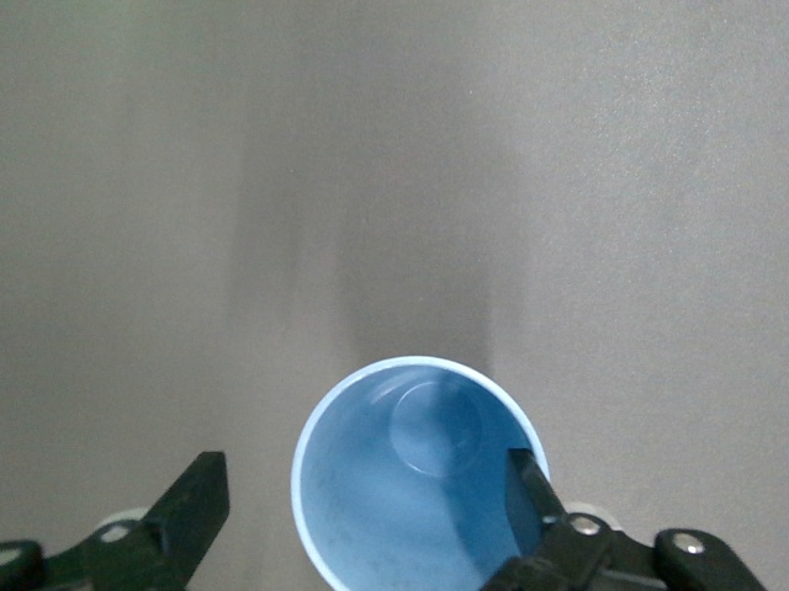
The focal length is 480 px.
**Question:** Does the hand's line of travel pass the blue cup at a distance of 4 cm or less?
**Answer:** yes

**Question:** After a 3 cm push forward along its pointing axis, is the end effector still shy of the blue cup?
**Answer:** yes

